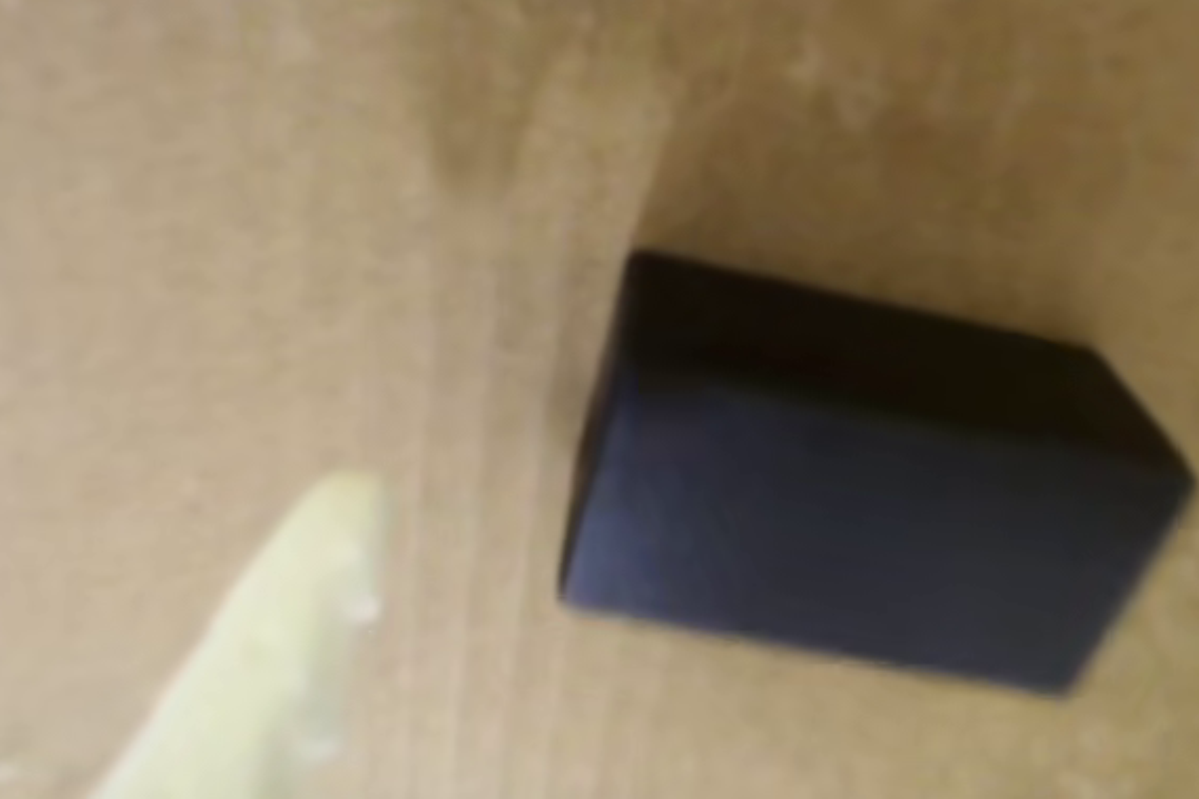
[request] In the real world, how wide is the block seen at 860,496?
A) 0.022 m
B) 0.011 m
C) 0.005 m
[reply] A
